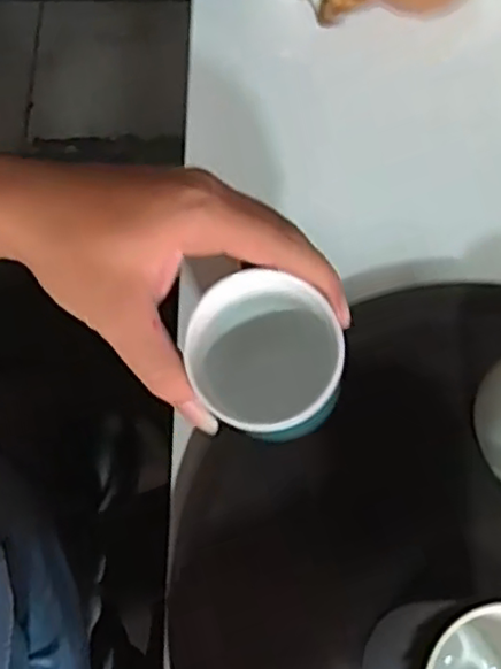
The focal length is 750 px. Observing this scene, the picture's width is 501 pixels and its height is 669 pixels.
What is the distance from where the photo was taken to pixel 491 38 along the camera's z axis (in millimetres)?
575

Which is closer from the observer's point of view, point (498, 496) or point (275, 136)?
point (498, 496)

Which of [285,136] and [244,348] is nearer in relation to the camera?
[244,348]

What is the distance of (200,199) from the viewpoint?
301 mm

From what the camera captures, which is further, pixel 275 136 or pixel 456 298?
pixel 275 136

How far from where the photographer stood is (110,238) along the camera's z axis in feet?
0.993

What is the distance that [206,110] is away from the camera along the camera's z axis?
60.4 cm

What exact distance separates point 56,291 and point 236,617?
0.216 meters

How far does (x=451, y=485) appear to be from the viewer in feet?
1.445

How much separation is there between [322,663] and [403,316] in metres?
0.195

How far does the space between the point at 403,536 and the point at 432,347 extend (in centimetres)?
10.9

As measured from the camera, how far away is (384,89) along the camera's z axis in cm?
60.2

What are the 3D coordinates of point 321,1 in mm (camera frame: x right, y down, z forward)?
(51, -240, 516)

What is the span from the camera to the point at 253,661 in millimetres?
422

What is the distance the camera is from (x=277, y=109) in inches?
24.11

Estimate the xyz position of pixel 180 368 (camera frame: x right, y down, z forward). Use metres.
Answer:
(-0.029, 0.013, 0.317)

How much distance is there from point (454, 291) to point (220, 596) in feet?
0.726

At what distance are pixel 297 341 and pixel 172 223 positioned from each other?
0.351 ft

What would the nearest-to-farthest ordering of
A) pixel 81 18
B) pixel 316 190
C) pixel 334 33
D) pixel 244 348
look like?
1. pixel 244 348
2. pixel 334 33
3. pixel 316 190
4. pixel 81 18

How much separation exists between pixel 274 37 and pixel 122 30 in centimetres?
112.5

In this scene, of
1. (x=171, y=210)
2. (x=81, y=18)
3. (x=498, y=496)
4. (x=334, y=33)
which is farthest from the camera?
(x=81, y=18)

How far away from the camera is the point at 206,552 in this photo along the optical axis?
0.436 meters

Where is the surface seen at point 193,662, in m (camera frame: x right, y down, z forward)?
(-0.030, 0.170, 0.420)
